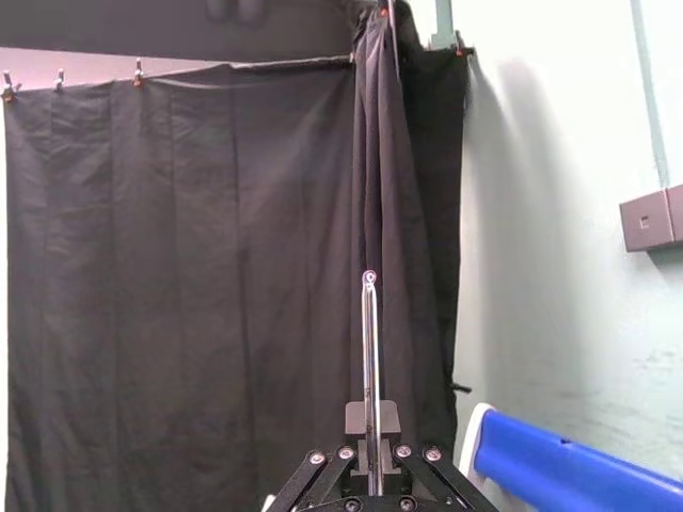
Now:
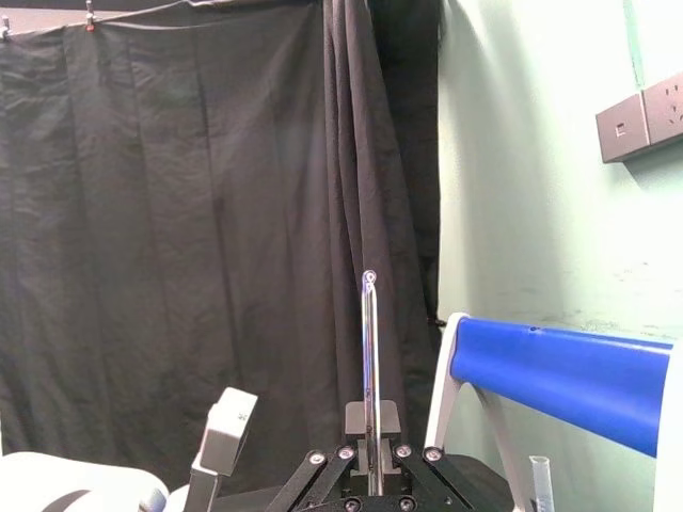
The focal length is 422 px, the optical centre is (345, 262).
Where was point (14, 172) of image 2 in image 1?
[51, 212]
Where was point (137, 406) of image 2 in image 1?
[145, 452]
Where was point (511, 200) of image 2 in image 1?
[531, 271]
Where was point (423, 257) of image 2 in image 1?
[440, 319]
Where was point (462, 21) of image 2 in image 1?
[487, 92]
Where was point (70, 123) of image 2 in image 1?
[109, 169]
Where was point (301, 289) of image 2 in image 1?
[318, 344]
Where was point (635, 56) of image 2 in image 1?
[658, 153]
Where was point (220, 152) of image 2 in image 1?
[248, 204]
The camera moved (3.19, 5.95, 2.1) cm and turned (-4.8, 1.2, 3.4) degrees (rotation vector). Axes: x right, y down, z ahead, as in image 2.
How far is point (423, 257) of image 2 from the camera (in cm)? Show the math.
Match in image 1: (440, 319)
Lens distortion: small
Without the rotation = (440, 319) rotated by (4.8, -1.2, -3.4) degrees = (432, 278)
Parallax in y = 278 - 257 = 21 px
Pixels from centre = 278 - 262 = 16 px
Depth = (focal length * move down - pixels from centre * move ahead) / parallax = (422 * 5.95 - 16 * 2.1) / 21 = (2510.9 - 33.6) / 21 = 2477.3 / 21 = 118.0 cm
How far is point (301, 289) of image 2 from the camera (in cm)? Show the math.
Match in image 1: (318, 344)
Lens distortion: small
Without the rotation = (318, 344) rotated by (4.8, -1.2, -3.4) degrees = (313, 310)
Parallax in y = 310 - 289 = 21 px
Pixels from centre = 310 - 262 = 48 px
Depth = (focal length * move down - pixels from centre * move ahead) / parallax = (422 * 5.95 - 48 * 2.1) / 21 = (2510.9 - 100.8) / 21 = 2410.1 / 21 = 114.8 cm
